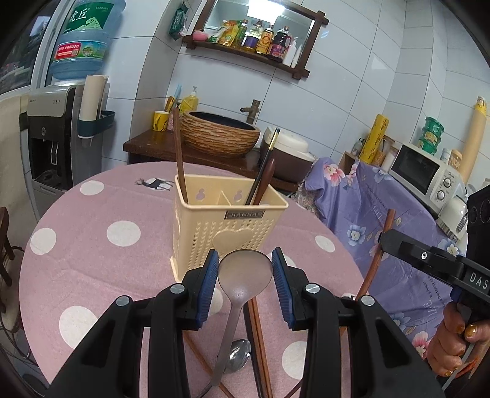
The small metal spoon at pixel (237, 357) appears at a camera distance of 176 millimeters.
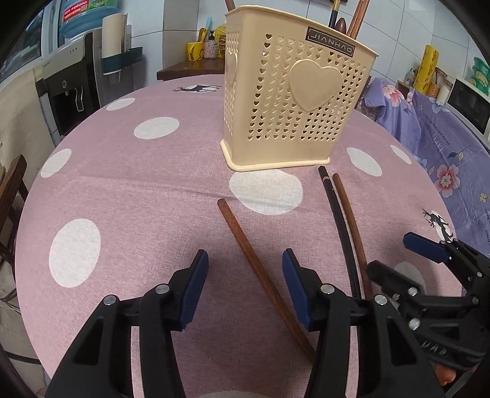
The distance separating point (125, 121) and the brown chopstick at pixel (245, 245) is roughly 288 millimeters.
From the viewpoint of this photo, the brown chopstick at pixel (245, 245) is 133 millimeters away.
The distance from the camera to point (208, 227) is 143 millimeters.
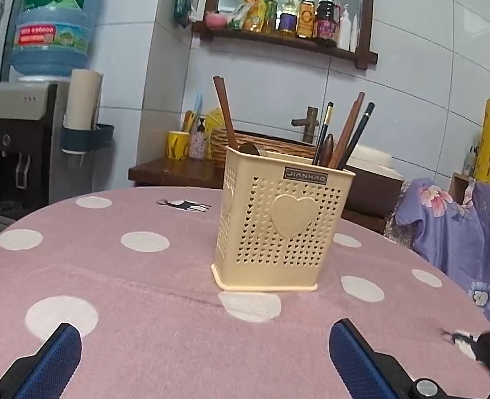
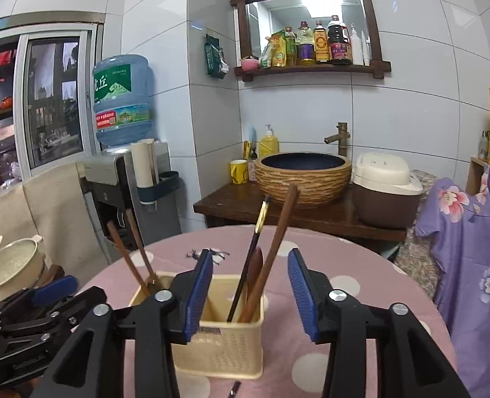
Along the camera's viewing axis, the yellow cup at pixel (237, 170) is 1047 millimeters out.
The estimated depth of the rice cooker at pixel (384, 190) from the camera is 499 millimeters.
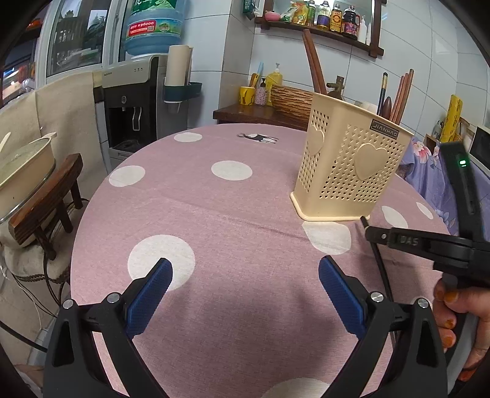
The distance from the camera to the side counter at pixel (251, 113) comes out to 732 millimeters.
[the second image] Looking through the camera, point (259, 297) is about 113 millimeters away.
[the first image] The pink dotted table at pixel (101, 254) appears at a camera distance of 239 millimeters.
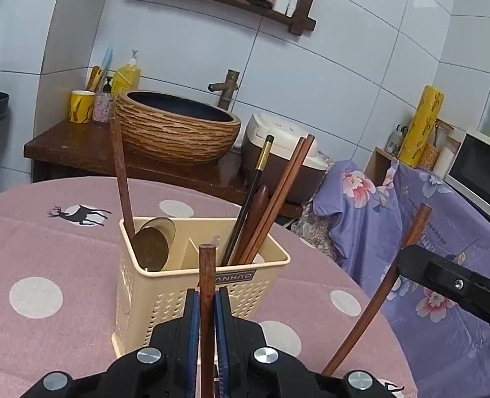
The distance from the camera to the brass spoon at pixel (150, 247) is 227 millimeters.
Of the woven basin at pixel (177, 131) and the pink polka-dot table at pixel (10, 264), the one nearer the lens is the pink polka-dot table.
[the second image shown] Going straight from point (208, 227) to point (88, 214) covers 122 millimeters.
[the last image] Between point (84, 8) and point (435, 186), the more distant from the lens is point (435, 186).
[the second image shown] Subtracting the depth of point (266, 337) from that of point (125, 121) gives 150 millimeters.
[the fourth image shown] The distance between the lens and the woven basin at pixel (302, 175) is 662 millimeters.
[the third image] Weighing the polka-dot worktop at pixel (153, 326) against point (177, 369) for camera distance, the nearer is point (177, 369).
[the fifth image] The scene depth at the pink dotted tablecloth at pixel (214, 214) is 226 millimeters.
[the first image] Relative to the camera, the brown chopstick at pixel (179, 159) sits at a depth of 212 millimeters.
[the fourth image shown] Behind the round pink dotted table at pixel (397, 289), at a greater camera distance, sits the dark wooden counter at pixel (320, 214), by 344 millimeters.
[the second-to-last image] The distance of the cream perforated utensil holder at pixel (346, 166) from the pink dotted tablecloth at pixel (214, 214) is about 165 millimeters.
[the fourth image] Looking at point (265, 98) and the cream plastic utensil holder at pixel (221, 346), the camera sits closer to the cream plastic utensil holder at pixel (221, 346).
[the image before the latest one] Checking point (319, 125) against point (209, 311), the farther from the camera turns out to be point (319, 125).
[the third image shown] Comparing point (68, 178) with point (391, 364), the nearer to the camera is point (391, 364).
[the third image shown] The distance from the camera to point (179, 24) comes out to 1022 millimeters.
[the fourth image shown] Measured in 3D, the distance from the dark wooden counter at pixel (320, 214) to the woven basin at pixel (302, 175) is 145 millimeters.
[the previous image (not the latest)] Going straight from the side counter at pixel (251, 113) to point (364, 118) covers 663 millimeters.
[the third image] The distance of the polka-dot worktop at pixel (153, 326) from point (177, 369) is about 57 millimeters.
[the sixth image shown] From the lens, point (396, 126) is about 1293 millimeters away.
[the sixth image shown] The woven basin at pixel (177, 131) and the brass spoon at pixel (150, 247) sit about 552 millimeters from each other.
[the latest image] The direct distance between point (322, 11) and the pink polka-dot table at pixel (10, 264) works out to 1272 millimeters.
